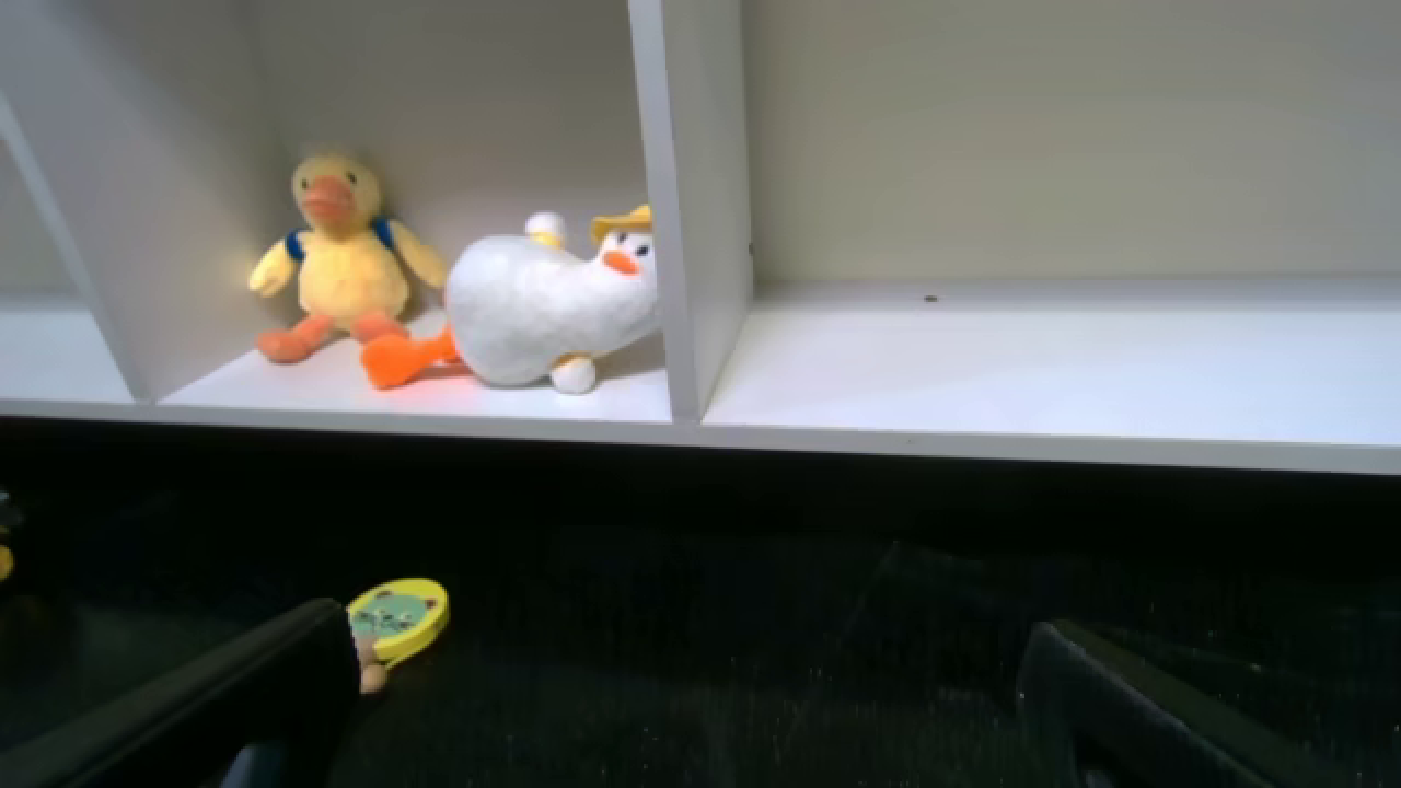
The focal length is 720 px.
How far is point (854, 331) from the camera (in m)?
0.395
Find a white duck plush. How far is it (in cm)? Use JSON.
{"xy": [548, 307], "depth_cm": 33.1}
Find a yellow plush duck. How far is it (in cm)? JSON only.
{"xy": [353, 281], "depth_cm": 43.6}
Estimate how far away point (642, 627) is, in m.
0.332
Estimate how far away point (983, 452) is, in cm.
29.2
